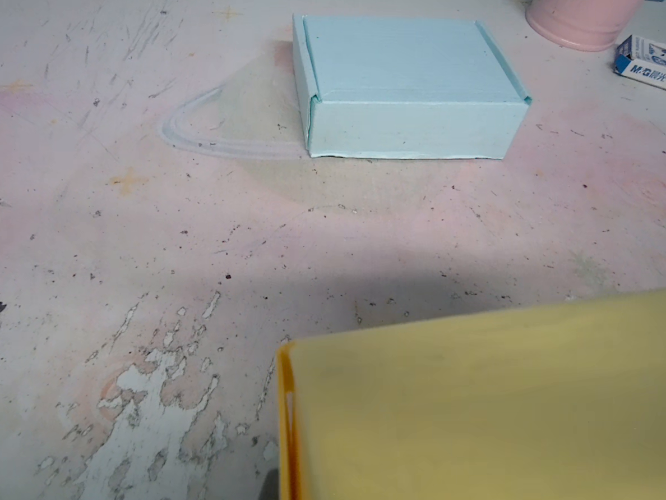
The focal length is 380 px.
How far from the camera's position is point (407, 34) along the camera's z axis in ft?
1.012

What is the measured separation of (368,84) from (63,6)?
313mm

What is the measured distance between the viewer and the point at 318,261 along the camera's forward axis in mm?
232

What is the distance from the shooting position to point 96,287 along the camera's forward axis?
0.199m

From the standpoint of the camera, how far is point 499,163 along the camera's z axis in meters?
0.307

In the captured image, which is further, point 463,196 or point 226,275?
point 463,196

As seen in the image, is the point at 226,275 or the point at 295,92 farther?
the point at 295,92

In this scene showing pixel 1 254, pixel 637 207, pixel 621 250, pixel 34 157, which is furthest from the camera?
pixel 637 207

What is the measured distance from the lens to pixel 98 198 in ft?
0.761

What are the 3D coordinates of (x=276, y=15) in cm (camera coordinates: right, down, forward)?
(-5.9, -21.8, 38.5)

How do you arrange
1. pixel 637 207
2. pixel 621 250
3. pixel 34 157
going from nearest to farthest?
pixel 34 157 → pixel 621 250 → pixel 637 207

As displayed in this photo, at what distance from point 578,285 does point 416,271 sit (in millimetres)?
103

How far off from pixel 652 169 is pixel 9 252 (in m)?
0.462

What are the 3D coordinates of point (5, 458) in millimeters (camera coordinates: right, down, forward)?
(-145, 86, 149)

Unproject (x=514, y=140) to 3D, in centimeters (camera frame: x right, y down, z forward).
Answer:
(14.4, -8.1, 32.5)

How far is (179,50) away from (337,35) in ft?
0.480

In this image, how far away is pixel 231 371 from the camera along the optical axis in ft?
0.611

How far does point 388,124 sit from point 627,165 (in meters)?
0.203

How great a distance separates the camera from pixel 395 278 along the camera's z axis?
0.234 metres

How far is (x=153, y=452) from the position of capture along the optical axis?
0.161 meters

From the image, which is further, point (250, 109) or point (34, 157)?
point (250, 109)

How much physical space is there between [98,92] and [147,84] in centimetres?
3.8

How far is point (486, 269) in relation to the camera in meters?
0.249
